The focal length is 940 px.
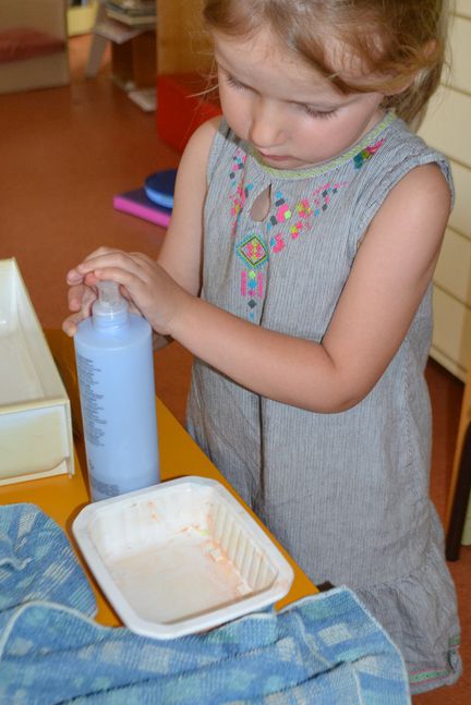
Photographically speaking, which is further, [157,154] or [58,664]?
[157,154]

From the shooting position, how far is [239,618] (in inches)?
27.4

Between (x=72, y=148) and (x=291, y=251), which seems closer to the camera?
(x=291, y=251)

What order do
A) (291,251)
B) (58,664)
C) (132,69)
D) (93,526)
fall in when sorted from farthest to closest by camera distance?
1. (132,69)
2. (291,251)
3. (93,526)
4. (58,664)

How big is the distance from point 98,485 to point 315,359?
0.76 ft

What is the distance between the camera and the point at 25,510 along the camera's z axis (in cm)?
81

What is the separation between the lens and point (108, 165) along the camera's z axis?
3.83 meters

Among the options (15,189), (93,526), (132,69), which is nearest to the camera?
(93,526)

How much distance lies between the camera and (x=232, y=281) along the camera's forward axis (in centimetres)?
102

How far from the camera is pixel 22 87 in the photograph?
4819 mm

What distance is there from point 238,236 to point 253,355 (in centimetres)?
19

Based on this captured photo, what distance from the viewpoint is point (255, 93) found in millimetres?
806

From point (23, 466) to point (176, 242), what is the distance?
35cm

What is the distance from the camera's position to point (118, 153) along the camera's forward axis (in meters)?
3.96

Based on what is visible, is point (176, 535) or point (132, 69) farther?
point (132, 69)

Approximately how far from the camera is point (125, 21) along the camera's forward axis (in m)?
4.50

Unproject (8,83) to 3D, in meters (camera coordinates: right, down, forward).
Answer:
(-1.15, -1.36, 4.75)

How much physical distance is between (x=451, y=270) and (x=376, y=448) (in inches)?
47.5

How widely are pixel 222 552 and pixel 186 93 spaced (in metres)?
3.16

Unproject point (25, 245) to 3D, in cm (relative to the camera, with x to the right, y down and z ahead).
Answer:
(-69, -35, 310)

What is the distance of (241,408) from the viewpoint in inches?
41.6

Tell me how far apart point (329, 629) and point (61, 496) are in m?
0.29

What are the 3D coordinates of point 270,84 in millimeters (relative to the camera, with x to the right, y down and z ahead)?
(29, -222, 774)
